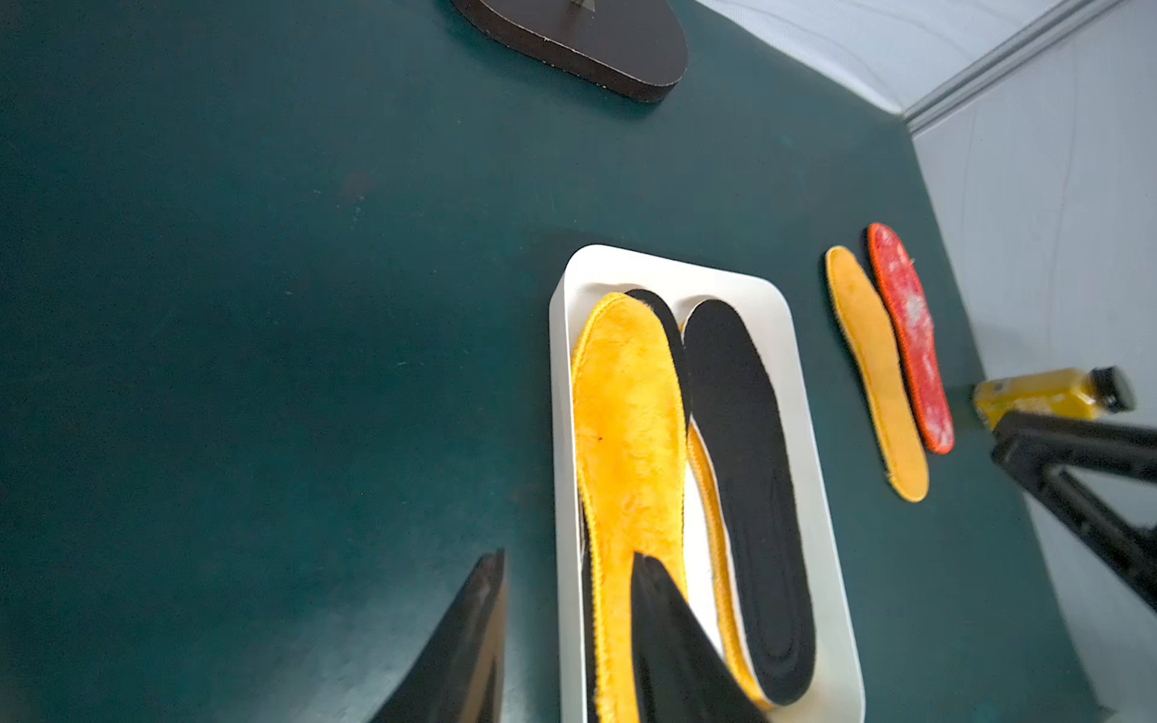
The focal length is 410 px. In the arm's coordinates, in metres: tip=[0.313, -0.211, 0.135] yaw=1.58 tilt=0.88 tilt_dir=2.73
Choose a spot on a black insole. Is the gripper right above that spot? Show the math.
Black insole: at (737, 410)
Spot straight below the gripper: (462, 534)
Gap right in the image ~ 0.170 m
Gap up in the image ~ 0.067 m
Image right, in the arm's axes = (cos(yaw), sin(yaw)) = (cos(1.58), sin(1.58)) = (-0.009, 1.000)
Image up, in the arm's axes = (-sin(yaw), cos(yaw)) = (-1.000, -0.009)
Move = gap right * image right + gap up * image up = 0.170 * (-0.009, 1.000) + 0.067 * (-1.000, -0.009) = (-0.069, 0.169) m
Target = tip + move = (0.313, -0.211) + (-0.069, 0.169) = (0.244, -0.042) m
Distance to move = sqrt((-0.069)**2 + 0.169**2) = 0.183 m
Lined up (within 0.02 m)? 0.183 >= 0.02, so no
